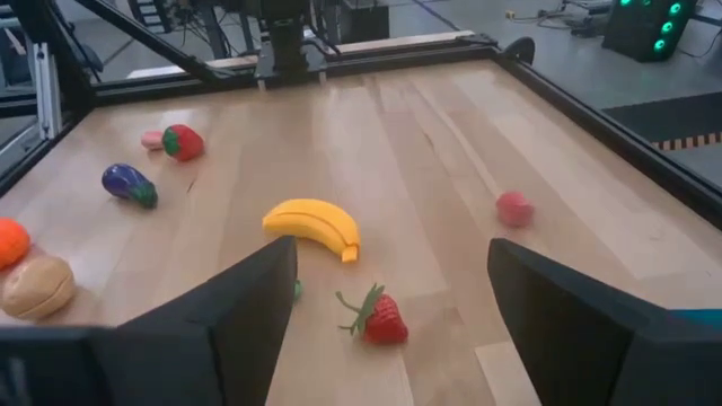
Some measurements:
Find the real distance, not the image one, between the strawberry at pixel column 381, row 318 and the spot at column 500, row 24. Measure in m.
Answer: It comes to 4.164 meters.
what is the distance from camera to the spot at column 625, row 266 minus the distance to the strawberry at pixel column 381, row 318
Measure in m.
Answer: About 0.043 meters further away.
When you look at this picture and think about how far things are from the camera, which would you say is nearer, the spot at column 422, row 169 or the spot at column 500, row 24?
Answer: The spot at column 422, row 169 sits closer.
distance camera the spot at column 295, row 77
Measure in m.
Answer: It's about 0.638 meters away.
